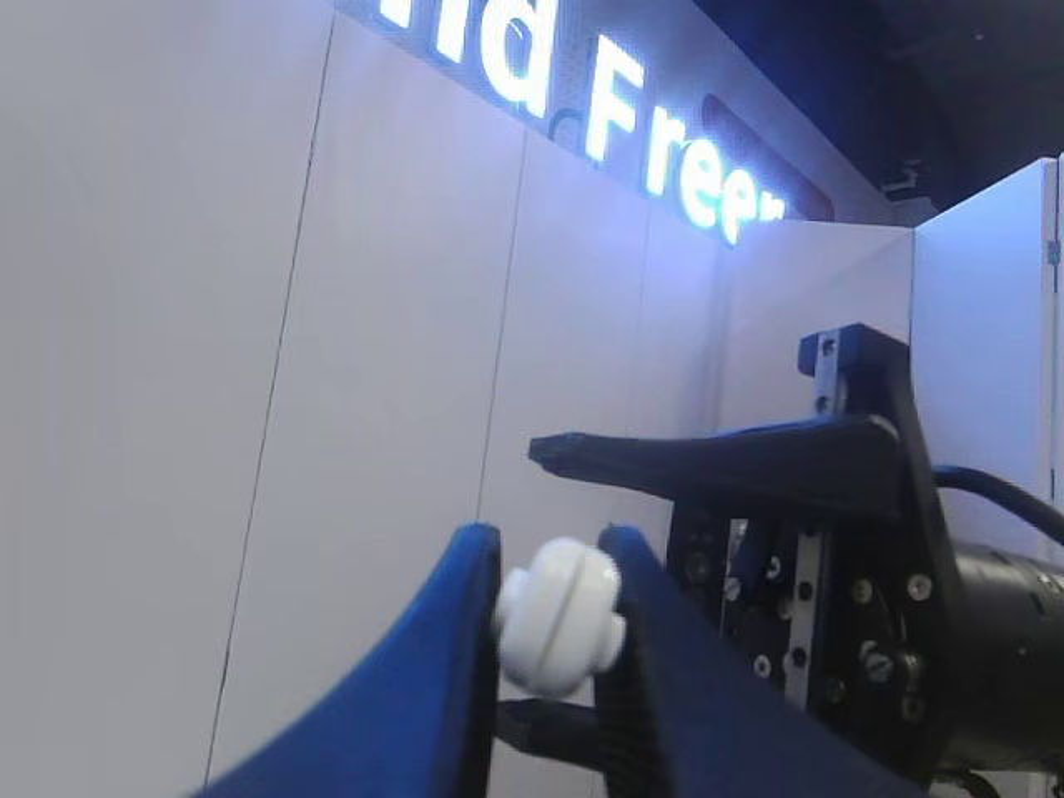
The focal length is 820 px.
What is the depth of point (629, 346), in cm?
174.1
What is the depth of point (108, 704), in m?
0.95
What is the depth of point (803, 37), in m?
3.48
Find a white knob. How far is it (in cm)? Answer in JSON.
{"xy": [559, 630], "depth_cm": 8.6}
